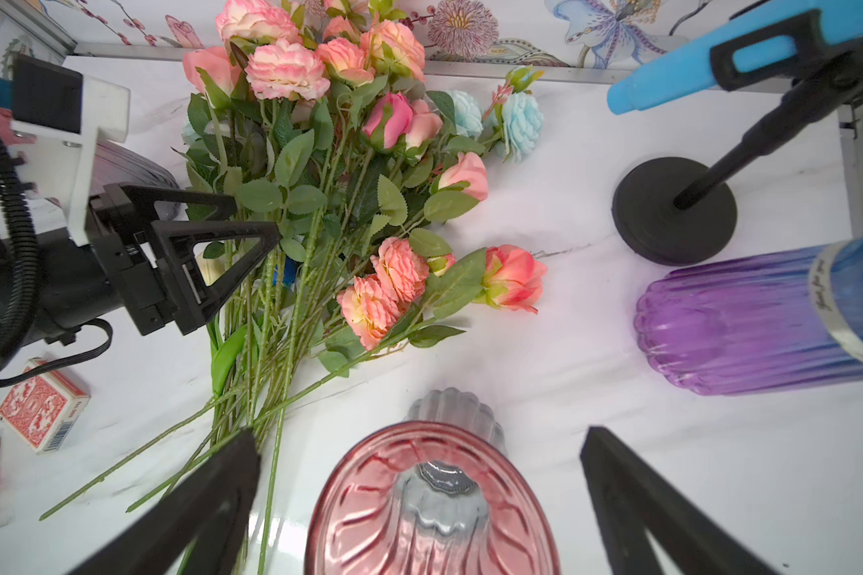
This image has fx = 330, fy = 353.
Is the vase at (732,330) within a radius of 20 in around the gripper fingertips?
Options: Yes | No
Yes

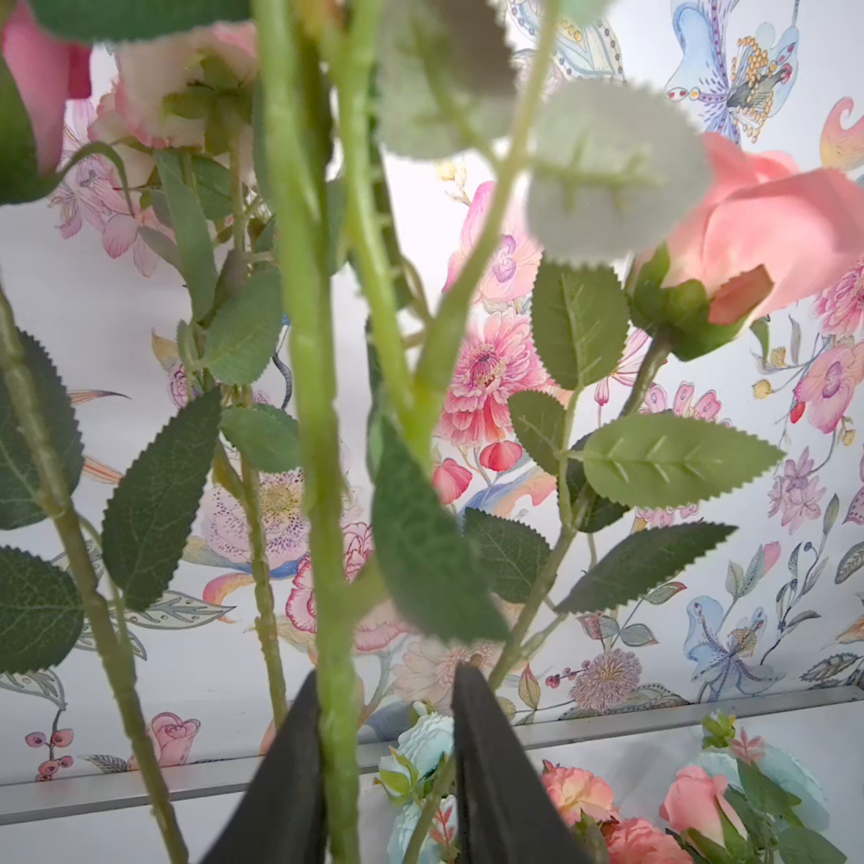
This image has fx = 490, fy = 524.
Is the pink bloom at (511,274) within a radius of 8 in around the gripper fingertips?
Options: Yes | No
No

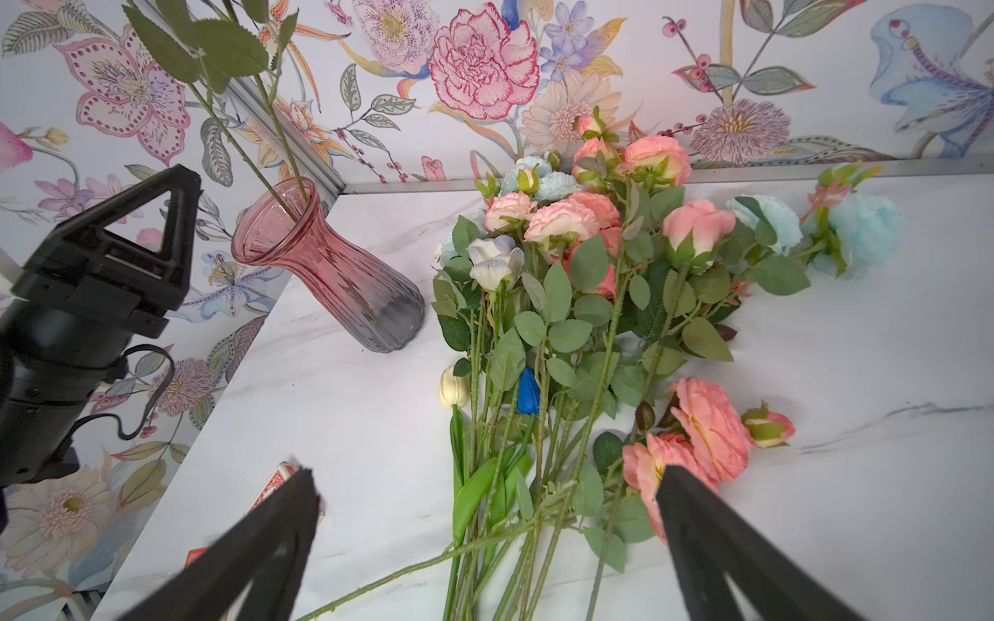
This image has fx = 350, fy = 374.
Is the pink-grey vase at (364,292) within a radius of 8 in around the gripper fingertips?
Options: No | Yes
No

